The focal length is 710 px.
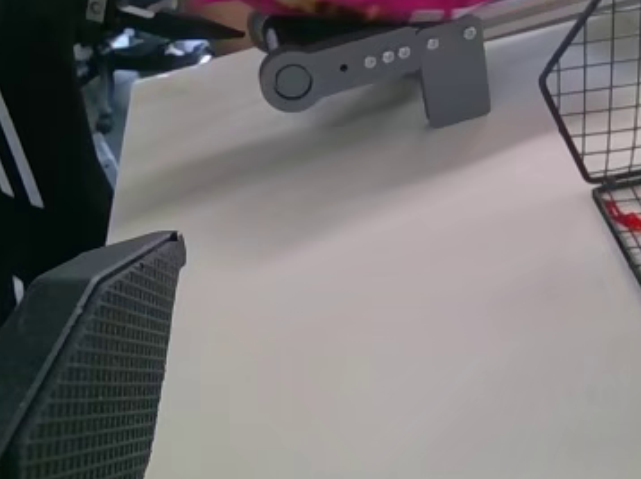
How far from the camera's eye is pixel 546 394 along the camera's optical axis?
281mm

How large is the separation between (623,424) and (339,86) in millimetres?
261

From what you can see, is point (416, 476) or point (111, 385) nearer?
point (111, 385)

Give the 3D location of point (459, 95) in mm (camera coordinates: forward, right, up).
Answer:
(448, 89, 93)

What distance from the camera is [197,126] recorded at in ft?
1.789

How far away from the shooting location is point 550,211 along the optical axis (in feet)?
1.196

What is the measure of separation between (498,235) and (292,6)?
187 millimetres

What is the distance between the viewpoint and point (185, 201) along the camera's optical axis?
46.4 centimetres

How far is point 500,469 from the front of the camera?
26.1 cm

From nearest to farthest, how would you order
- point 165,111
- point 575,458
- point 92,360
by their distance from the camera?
1. point 92,360
2. point 575,458
3. point 165,111

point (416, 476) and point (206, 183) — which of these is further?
point (206, 183)

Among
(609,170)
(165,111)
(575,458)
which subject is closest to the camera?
(575,458)

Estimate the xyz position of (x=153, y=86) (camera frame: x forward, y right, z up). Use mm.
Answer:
(674, -158, 145)

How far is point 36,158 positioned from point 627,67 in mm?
634

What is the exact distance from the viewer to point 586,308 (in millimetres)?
309

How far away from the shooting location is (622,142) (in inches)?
15.40

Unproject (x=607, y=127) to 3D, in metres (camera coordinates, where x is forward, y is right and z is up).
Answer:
(0.403, 0.168, 0.066)

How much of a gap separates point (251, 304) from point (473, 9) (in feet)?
0.751

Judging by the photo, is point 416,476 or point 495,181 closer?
point 416,476

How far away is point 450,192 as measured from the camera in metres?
0.400

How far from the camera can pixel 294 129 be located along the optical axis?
0.500 m

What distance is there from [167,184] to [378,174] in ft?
0.495

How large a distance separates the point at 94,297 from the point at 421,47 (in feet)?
1.261
